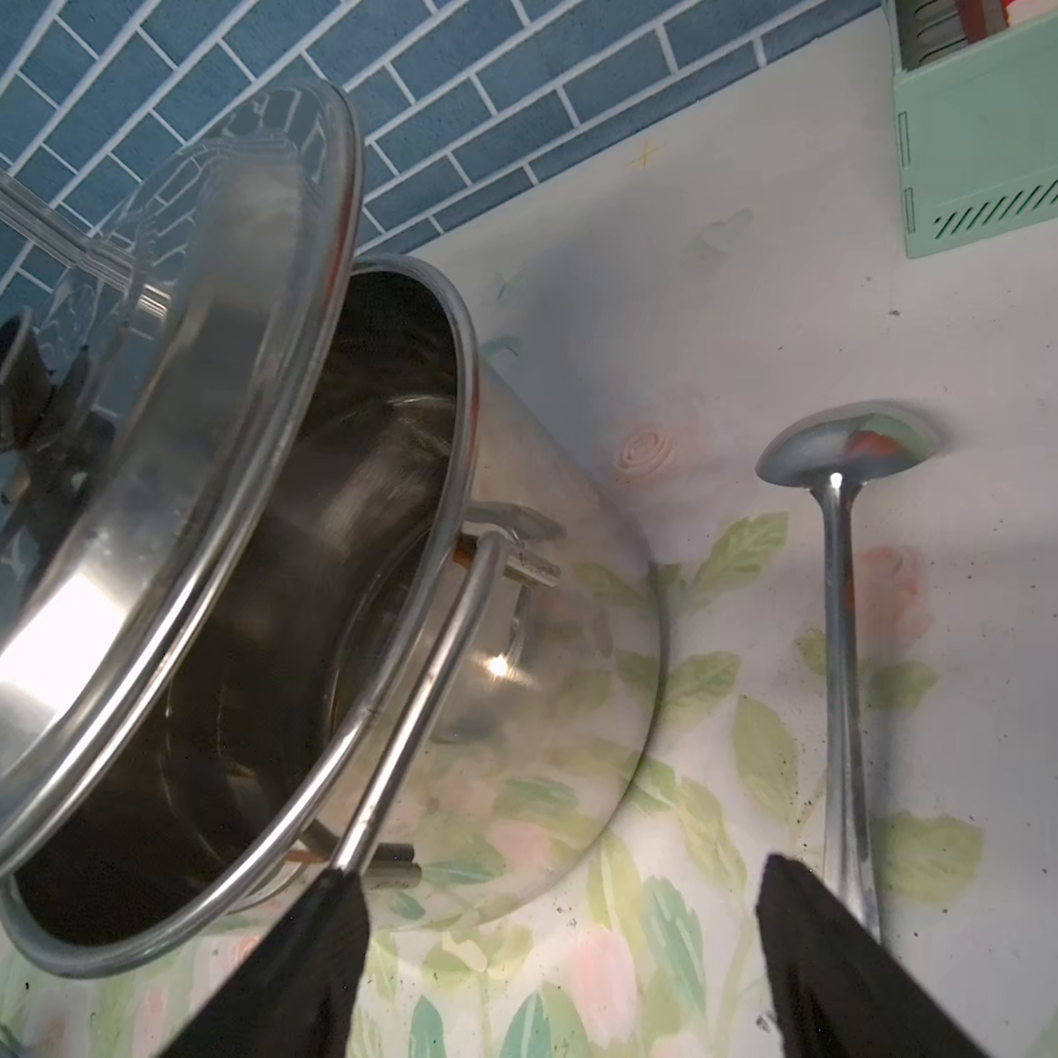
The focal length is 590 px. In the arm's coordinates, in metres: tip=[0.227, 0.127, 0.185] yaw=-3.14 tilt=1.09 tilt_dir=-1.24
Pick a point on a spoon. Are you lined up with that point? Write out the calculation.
Spoon: at (845, 446)
Where the gripper would land if it went straight down: (797, 913)
Gap right in the image: about 0.060 m
Gap up in the image: about 0.173 m
Image right, in the arm's axes = (cos(yaw), sin(yaw)) = (cos(-3.14), sin(-3.14)) = (-1.000, -0.002)
Image up, in the arm's axes = (-sin(yaw), cos(yaw)) = (0.002, -1.000)
Move = gap right * image right + gap up * image up = 0.060 * (-1.000, -0.002) + 0.173 * (0.002, -1.000) = (-0.060, -0.173) m
Target = tip + move = (0.227, 0.127) + (-0.060, -0.173) = (0.167, -0.046) m
Length of the move = sqrt((-0.060)^2 + (-0.173)^2) = 0.183 m
Lined up (within 0.02 m)? 0.183 >= 0.02, so no
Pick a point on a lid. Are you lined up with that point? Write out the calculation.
Lid: at (75, 545)
Where the gripper would land if it went straight down: (797, 913)
Gap right in the image: about -0.111 m
Gap up in the image: about 0.070 m
Image right, in the arm's axes = (cos(yaw), sin(yaw)) = (cos(-3.14), sin(-3.14)) = (-1.000, -0.002)
Image up, in the arm's axes = (-sin(yaw), cos(yaw)) = (0.002, -1.000)
Move = gap right * image right + gap up * image up = -0.111 * (-1.000, -0.002) + 0.070 * (0.002, -1.000) = (0.111, -0.070) m
Target = tip + move = (0.227, 0.127) + (0.111, -0.070) = (0.338, 0.057) m
Length of the move = sqrt(0.111^2 + (-0.070)^2) = 0.131 m
Lined up (within 0.02 m)? 0.131 >= 0.02, so no
